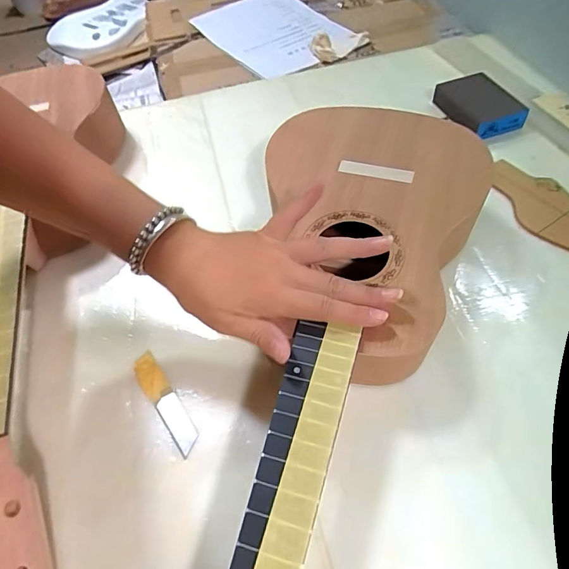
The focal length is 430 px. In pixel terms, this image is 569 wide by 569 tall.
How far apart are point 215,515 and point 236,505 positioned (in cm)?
1.6

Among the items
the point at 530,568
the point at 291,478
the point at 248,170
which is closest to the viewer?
the point at 291,478

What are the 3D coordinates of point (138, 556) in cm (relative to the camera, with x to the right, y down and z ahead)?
(-9.8, 18.4, 29.4)

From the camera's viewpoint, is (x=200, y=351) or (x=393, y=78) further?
(x=393, y=78)

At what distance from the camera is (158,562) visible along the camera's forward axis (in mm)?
290

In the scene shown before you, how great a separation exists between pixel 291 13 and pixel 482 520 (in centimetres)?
86.8

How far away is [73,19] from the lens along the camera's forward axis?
1559mm

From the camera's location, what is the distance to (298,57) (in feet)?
2.455

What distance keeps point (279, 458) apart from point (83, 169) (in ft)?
0.758

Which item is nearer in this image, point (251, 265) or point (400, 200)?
point (251, 265)

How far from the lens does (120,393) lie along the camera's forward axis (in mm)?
368

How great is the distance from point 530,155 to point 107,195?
1.490 ft

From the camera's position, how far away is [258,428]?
0.339 metres

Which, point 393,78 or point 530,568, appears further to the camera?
point 393,78

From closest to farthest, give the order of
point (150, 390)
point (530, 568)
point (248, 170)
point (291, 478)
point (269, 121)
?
point (291, 478) → point (530, 568) → point (150, 390) → point (248, 170) → point (269, 121)

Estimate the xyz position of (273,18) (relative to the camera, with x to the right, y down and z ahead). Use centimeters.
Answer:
(-2.1, -50.0, 81.8)

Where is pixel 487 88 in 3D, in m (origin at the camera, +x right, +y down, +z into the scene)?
(0.256, -0.248, 0.549)

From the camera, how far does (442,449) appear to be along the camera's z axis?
321 mm

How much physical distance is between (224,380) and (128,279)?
0.498 feet

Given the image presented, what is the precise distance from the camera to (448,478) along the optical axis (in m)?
0.314

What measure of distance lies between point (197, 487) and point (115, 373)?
0.416 ft

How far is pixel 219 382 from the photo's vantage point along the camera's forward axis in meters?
0.367

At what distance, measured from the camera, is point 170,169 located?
0.557 metres
